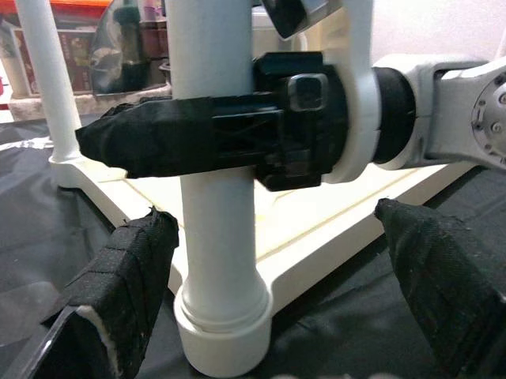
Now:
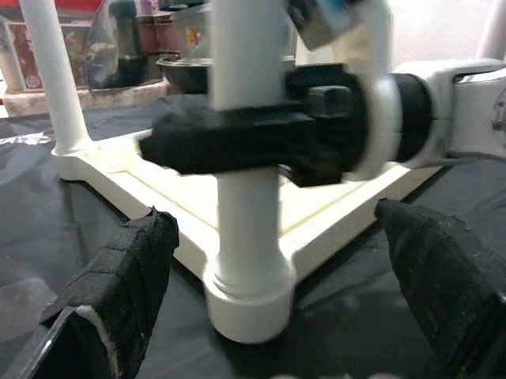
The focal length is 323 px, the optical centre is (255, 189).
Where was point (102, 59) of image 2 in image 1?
[106, 64]
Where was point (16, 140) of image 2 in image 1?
[23, 145]
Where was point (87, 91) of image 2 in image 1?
[91, 95]
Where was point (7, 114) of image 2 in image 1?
[12, 119]
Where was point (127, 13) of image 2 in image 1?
[131, 18]
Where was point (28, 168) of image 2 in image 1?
[34, 172]
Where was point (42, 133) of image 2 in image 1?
[48, 138]
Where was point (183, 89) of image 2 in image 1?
hidden
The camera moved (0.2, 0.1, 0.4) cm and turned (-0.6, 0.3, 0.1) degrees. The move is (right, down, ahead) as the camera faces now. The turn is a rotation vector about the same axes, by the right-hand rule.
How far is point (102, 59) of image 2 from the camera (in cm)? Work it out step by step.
In image 1: (106, 64)
Lens distortion: small
Without the rotation = (106, 64) rotated by (0.6, -0.3, -0.1) degrees = (103, 60)
Disparity in x = 103 - 102 = 1 px, too small to triangulate
Depth ≈ 88.8 cm
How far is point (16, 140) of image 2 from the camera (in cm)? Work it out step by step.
In image 1: (23, 145)
Lens distortion: small
Without the rotation = (23, 145) rotated by (0.6, -0.3, -0.1) degrees = (20, 142)
Disparity in x = 20 - 16 = 4 px, too small to triangulate
Depth ≈ 50.7 cm
